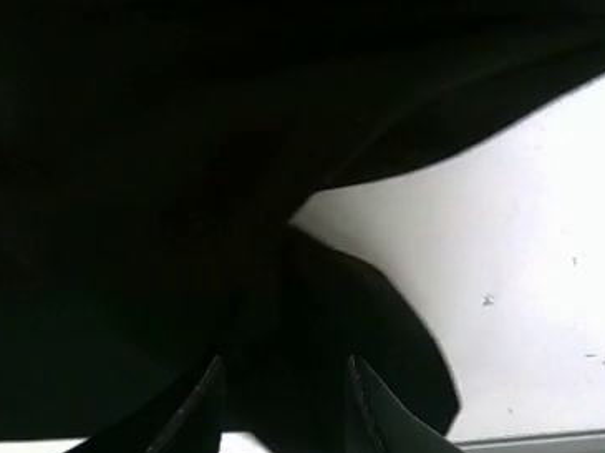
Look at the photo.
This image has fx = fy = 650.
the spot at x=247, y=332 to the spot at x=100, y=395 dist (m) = 0.066
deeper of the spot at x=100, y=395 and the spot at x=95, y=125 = spot at x=100, y=395
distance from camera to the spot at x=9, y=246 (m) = 0.188
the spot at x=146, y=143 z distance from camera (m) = 0.178
